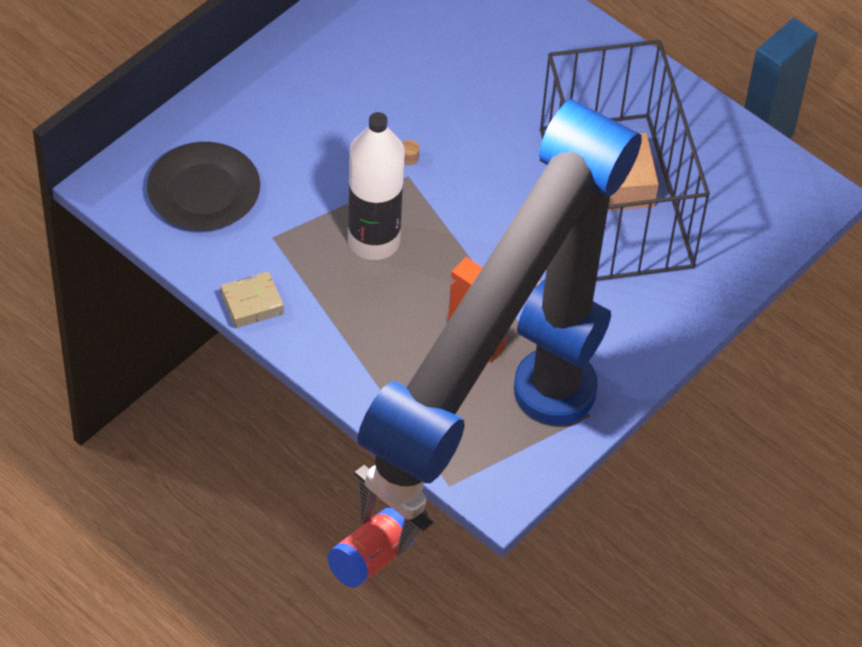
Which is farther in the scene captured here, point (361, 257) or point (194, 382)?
point (194, 382)

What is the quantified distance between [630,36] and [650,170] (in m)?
0.36

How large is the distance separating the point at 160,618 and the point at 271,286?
85.9cm

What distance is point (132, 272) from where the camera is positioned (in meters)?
4.80

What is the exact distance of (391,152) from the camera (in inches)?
163.67

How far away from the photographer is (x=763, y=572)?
4.94m

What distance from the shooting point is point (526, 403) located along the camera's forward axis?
4.16m

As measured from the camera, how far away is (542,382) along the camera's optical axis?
4138 mm

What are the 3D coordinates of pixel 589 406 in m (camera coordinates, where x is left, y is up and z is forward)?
(-0.253, -0.132, 4.175)

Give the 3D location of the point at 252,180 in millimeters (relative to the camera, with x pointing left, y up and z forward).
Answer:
(301, 241, 4423)

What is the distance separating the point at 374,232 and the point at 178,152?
401mm

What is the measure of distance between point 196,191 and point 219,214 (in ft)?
0.21

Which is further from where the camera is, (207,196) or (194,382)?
(194,382)

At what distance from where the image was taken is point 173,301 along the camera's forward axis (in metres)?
4.99

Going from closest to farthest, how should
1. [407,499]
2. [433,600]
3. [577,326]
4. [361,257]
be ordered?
[407,499] < [577,326] < [361,257] < [433,600]

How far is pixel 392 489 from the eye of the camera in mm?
3618

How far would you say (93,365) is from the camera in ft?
16.05
